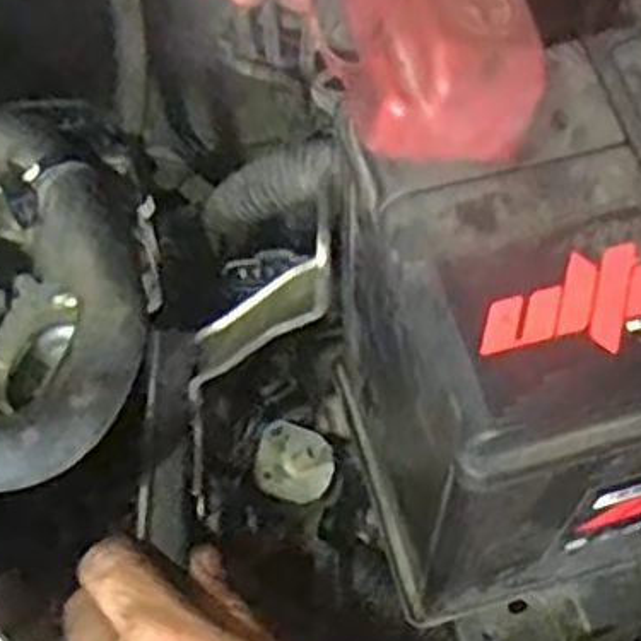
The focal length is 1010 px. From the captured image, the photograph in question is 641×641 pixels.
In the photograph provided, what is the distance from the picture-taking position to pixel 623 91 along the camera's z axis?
290 millimetres

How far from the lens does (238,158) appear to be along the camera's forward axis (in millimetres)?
669

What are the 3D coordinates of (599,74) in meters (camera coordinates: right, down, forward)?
(0.080, -0.069, 0.293)

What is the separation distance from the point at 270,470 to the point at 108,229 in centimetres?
15.8

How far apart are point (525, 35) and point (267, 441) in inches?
10.28

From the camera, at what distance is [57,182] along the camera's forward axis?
13.73 inches

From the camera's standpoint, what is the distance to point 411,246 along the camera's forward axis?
10.52 inches

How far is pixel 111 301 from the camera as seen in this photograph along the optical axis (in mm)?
324

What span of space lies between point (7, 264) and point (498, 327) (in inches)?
9.26

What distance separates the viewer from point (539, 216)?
0.884 feet

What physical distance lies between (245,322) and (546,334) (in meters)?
0.148

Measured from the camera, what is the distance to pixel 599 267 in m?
0.261

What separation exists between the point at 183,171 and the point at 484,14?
1.329 feet

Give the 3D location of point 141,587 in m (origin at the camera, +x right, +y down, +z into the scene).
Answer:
(-0.055, 0.083, 0.307)

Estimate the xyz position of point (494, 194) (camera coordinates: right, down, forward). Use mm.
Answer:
(47, -33, 274)

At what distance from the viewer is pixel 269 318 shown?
373 mm

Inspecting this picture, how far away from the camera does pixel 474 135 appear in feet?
0.846
